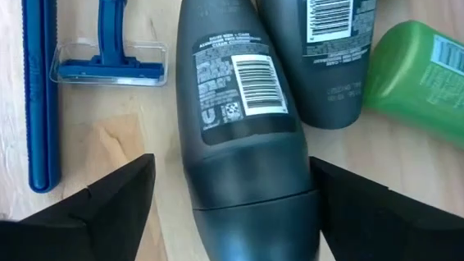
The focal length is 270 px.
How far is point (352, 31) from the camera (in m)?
0.09
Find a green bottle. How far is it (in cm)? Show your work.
Location: (421, 76)
Endpoints: (409, 123), (445, 35)
Size in the image = sqrt((445 - 409)**2 + (123 - 35)**2) = 95 px
True size ~ 3.5 cm
Distance from the camera = focal length * true size / size in the image = 270 * 3.5 / 95 = 9.9 cm
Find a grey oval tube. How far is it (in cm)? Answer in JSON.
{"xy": [244, 125], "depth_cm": 8.1}
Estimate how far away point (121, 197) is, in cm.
7.5
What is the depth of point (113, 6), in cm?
9.7
